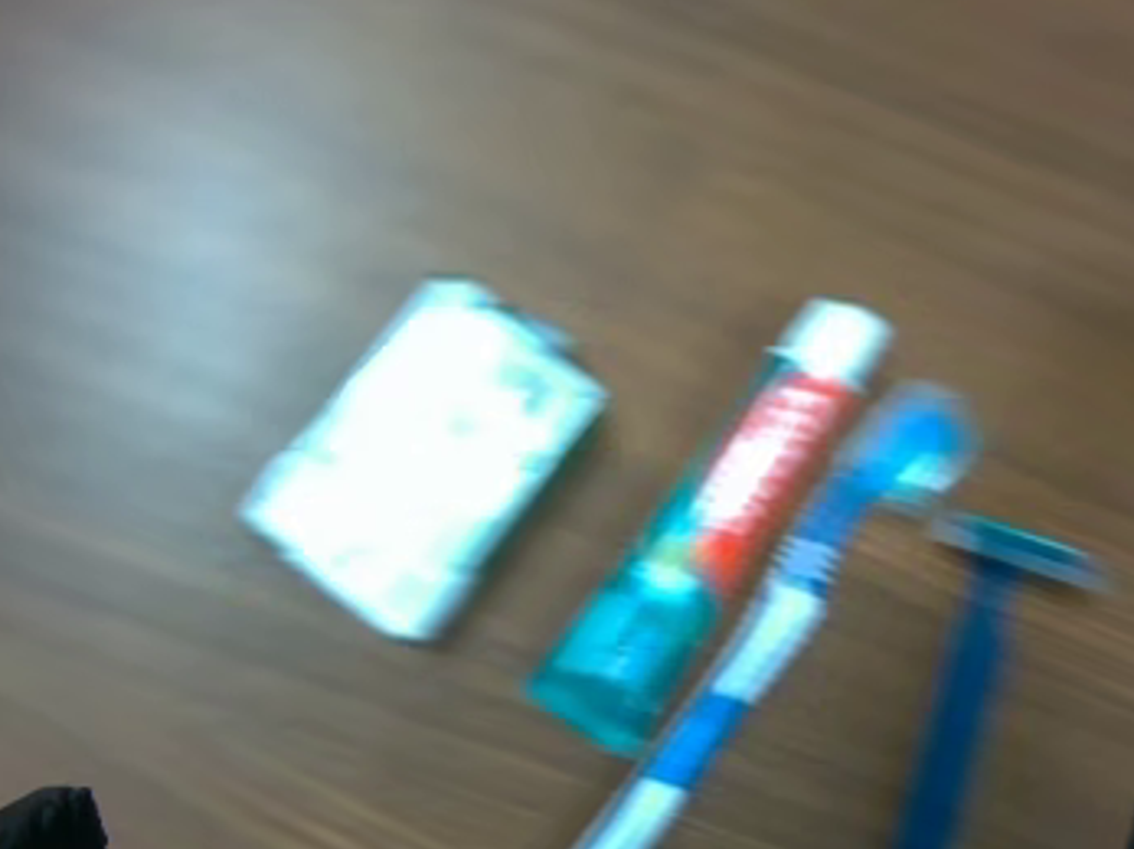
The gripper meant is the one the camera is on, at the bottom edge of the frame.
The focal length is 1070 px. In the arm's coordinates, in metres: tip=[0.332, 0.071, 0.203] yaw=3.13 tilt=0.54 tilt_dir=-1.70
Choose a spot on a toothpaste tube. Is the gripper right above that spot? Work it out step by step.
Toothpaste tube: pixel (606, 677)
Where the gripper would land: (566, 642)
Gap right in the picture: about 0.012 m
Gap up in the picture: about -0.010 m
Picture right, in the arm's axes = (cos(yaw), sin(yaw)) = (cos(3.13), sin(3.13)) = (-1.000, 0.012)
Picture up, in the arm's axes = (-sin(yaw), cos(yaw)) = (-0.012, -1.000)
Move = gap right * picture right + gap up * picture up = 0.012 * (-1.000, 0.012) + (-0.010) * (-0.012, -1.000) = (-0.012, 0.010) m
New position = tip + move = (0.332, 0.071) + (-0.012, 0.010) = (0.320, 0.081) m
Length of the move = sqrt((-0.012)^2 + 0.010^2) = 0.016 m
Lined up (within 0.02 m)? 0.016 < 0.02, so yes
